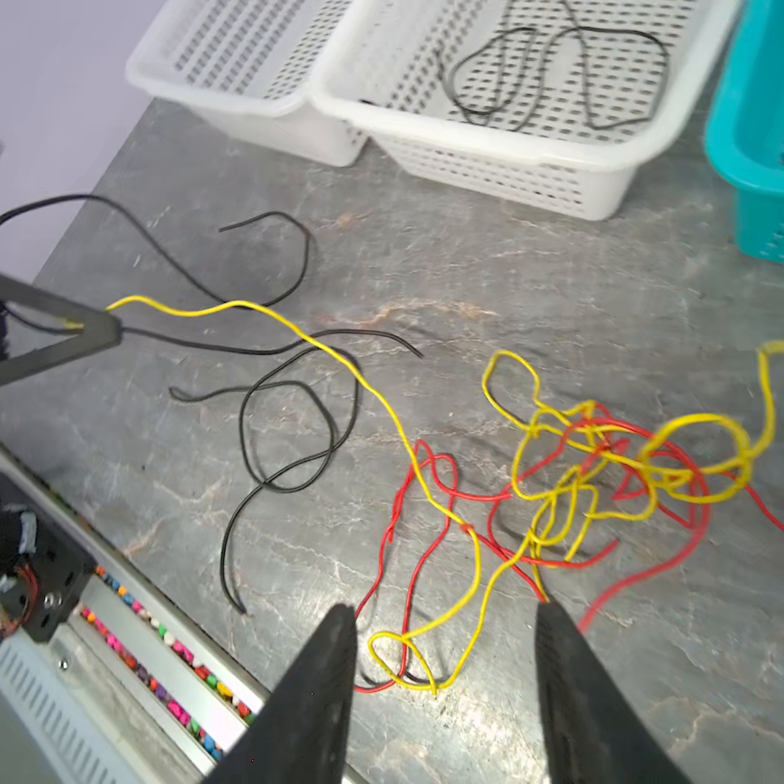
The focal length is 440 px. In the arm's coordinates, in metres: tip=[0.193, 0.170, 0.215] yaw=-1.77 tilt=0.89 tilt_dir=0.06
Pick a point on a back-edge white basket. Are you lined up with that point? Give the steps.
Back-edge white basket: at (387, 63)
Going straight down, the gripper lands at: (541, 586)
Error right in the image ≈ -0.084 m
Error up in the image ≈ 0.376 m
Image right, in the arm's axes = (cos(yaw), sin(yaw)) = (cos(-1.77), sin(-1.77)) = (-0.198, -0.980)
Image up, in the arm's axes = (-sin(yaw), cos(yaw)) = (0.980, -0.198)
Move = error right * image right + error up * image up = -0.084 * (-0.198, -0.980) + 0.376 * (0.980, -0.198) = (0.385, 0.008) m
Goal = tip + move = (0.193, 0.170) + (0.385, 0.008) = (0.578, 0.178) m
Distance to move = sqrt(0.385^2 + 0.008^2) = 0.385 m
Lined up (within 0.02 m)? 0.385 >= 0.02, so no
